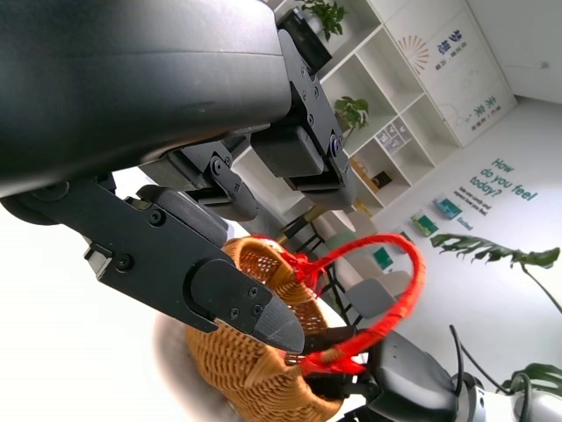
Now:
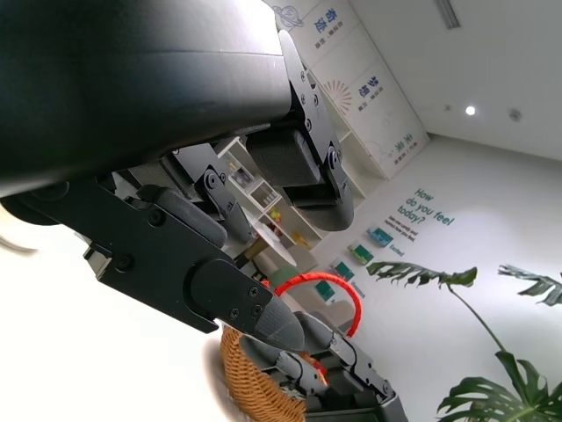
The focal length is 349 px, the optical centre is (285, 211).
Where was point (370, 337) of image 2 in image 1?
[427, 309]
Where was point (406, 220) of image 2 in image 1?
[478, 192]
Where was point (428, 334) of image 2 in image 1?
[491, 314]
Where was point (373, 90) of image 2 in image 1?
[455, 45]
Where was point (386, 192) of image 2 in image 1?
[459, 161]
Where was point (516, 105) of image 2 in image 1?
out of view
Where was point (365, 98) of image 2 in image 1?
[445, 55]
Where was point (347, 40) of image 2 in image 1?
out of view
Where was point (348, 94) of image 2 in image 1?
[425, 51]
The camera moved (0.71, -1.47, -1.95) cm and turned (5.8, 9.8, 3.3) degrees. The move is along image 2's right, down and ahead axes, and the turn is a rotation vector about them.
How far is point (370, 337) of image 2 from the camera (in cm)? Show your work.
In image 1: (427, 309)
Lens distortion: small
Without the rotation = (427, 309) rotated by (-5.8, -9.8, -3.3) degrees = (371, 335)
Parallax in y = 335 - 337 = -2 px, too small to triangulate
Depth ≈ 292.9 cm
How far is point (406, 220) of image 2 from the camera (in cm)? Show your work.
In image 1: (478, 192)
Lens distortion: small
Without the rotation = (478, 192) rotated by (-5.8, -9.8, -3.3) degrees = (406, 219)
Parallax in y = 219 - 220 = -1 px, too small to triangulate
Depth ≈ 353.0 cm
